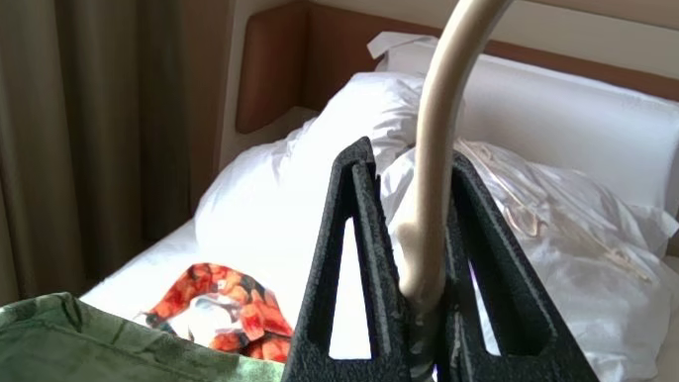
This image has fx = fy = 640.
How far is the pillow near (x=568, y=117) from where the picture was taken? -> 50.5 inches
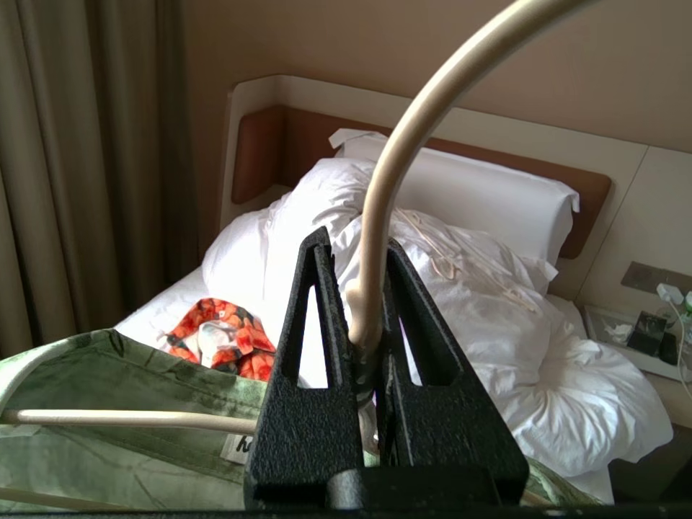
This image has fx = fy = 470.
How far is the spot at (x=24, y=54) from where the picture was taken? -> 53.5 inches
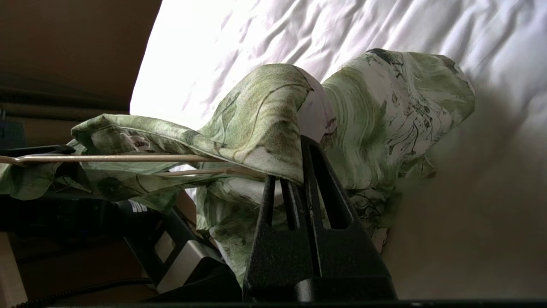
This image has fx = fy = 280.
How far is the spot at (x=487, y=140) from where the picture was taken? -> 12.3 inches
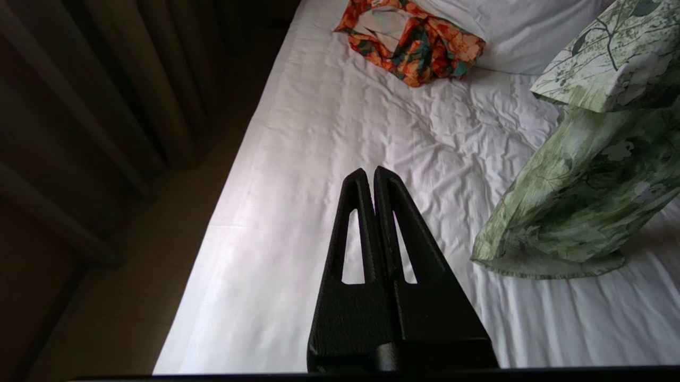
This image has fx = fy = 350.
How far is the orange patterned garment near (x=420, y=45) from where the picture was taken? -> 37.3 inches
